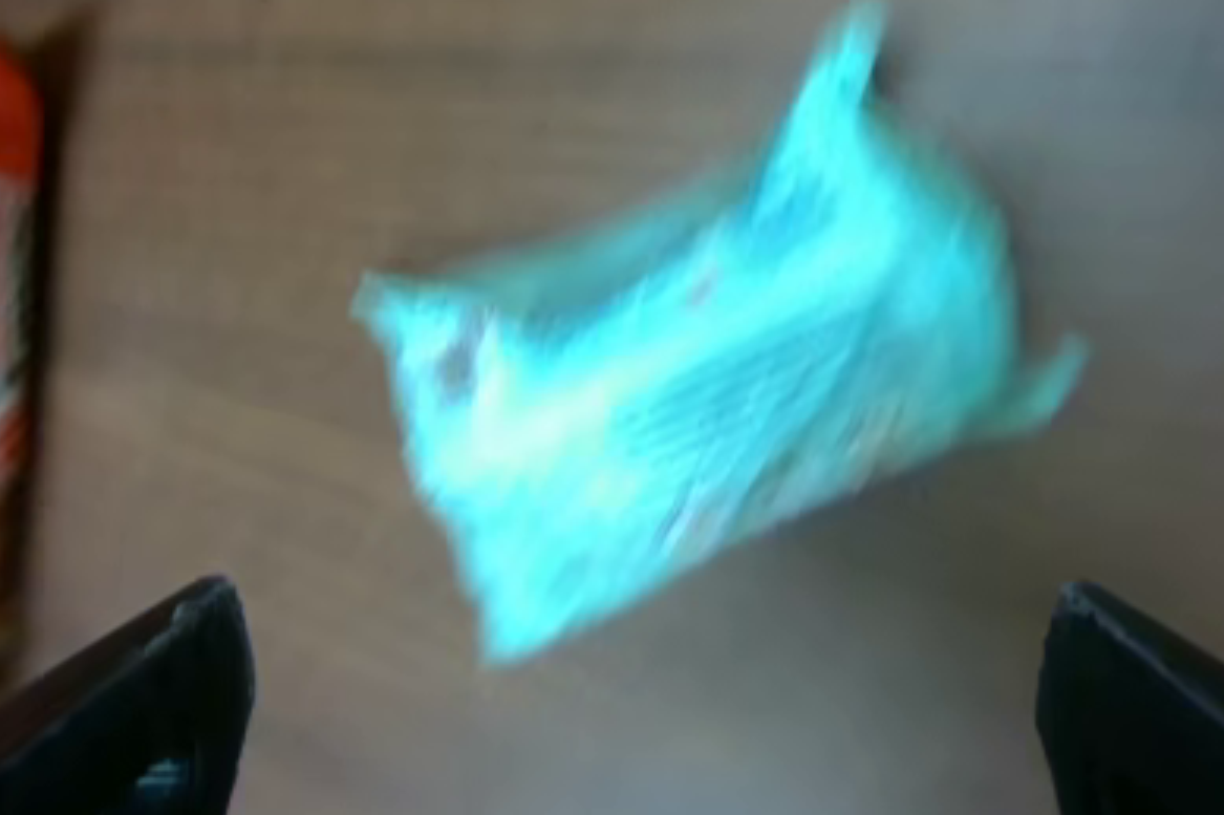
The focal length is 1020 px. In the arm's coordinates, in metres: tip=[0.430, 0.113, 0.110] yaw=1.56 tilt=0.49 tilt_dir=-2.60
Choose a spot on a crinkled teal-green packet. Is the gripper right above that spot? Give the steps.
Crinkled teal-green packet: at (671, 372)
Where the gripper would land: (785, 443)
Error right in the image ≈ -0.020 m
Error up in the image ≈ 0.014 m
Image right, in the arm's axes = (cos(yaw), sin(yaw)) = (cos(1.56), sin(1.56)) = (0.011, 1.000)
Image up, in the arm's axes = (-sin(yaw), cos(yaw)) = (-1.000, 0.011)
Move = error right × image right + error up × image up = -0.020 × (0.011, 1.000) + 0.014 × (-1.000, 0.011) = (-0.014, -0.020) m
Target = tip + move = (0.430, 0.113) + (-0.014, -0.020) = (0.416, 0.093) m
Distance to move = √((-0.014)² + (-0.020)²) = 0.024 m
Lined up (within 0.02 m)? 0.024 ≥ 0.02, so no
